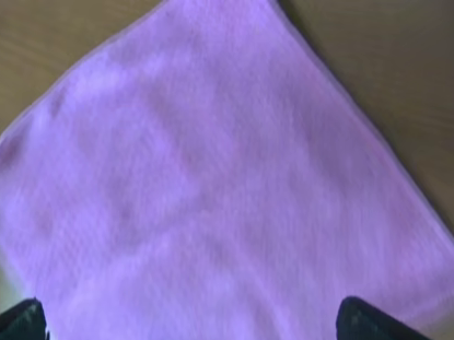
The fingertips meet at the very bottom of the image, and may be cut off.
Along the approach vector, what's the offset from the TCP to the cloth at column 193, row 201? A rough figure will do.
About 18 cm.
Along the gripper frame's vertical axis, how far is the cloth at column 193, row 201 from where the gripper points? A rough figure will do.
Down: 5 cm.
